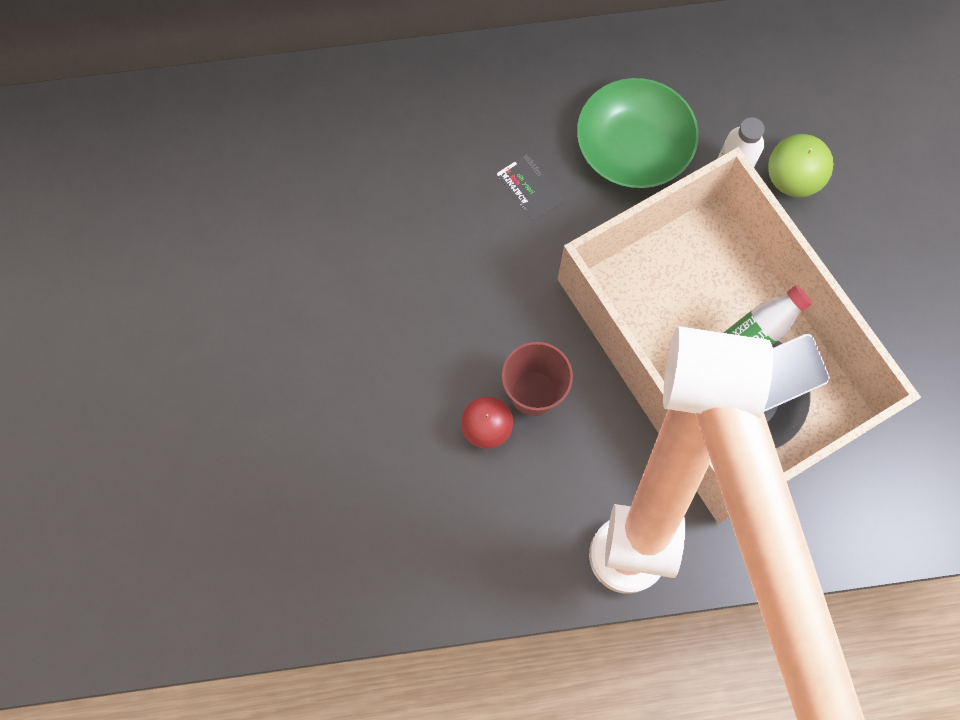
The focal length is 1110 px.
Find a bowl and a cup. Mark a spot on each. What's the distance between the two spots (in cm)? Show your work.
Bowl: at (637, 133), depth ≈ 154.1 cm
Cup: at (537, 377), depth ≈ 144.5 cm
Offset across the image ≈ 36.5 cm
Depth offset = 154.1 − 144.5 = 9.6 cm
Total distance = √(offset across the image² + depth offset²) = √(36.5² + 9.6²) = 37.7 cm
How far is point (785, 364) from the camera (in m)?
1.41
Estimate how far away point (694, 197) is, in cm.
146.4
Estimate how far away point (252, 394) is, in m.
1.44
